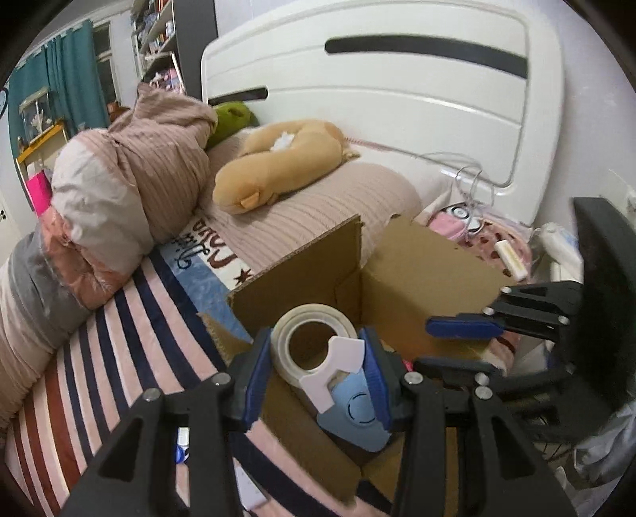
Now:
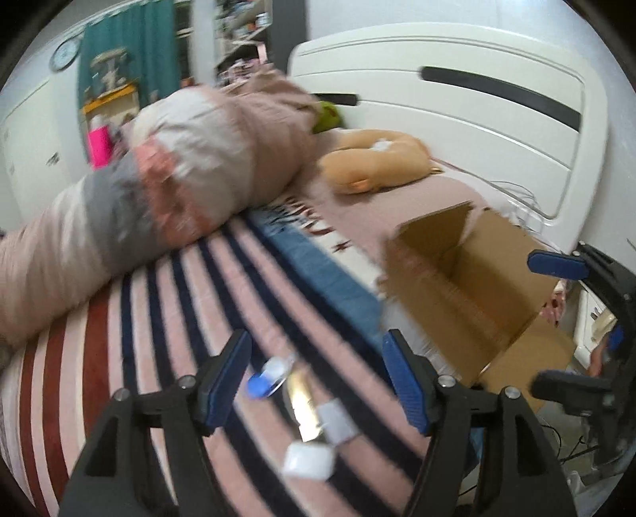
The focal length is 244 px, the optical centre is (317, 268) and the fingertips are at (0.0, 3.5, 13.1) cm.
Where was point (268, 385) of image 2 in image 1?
[179, 452]
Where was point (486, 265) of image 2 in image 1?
[395, 294]
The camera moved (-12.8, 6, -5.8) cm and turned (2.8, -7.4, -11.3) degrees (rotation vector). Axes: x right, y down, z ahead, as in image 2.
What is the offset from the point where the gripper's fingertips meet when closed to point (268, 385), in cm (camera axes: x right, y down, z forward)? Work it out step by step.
Match in image 1: (179, 452)
Lens distortion: too large to triangulate
Depth ≈ 26.8 cm
Right of the camera ≈ -5.9 cm
Down from the camera ≈ 14.2 cm
From the fingertips = (right, down, depth) - fingertips = (-5.9, 14.2, 26.8) - (0.0, 3.5, 13.1) = (-5.9, 10.7, 13.7) cm
Would closing now pinch that exact spot? no
